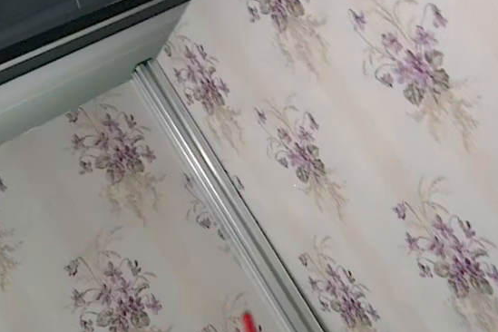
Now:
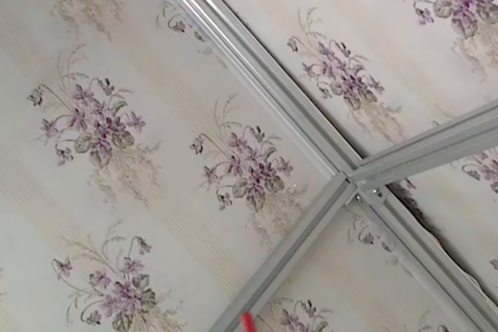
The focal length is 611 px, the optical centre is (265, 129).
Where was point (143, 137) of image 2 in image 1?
[158, 320]
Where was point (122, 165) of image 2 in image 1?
out of view
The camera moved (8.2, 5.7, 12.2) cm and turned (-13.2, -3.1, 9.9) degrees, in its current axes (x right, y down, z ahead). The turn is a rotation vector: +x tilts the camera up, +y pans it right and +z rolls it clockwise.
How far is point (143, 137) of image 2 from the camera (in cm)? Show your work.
In image 1: (158, 320)
Lens distortion: small, but non-square pixels can throw off triangulation
Depth by eye ≈ 79.0 cm
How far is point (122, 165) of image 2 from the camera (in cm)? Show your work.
In image 1: out of view, so can't triangulate
Depth by eye ≈ 77.4 cm
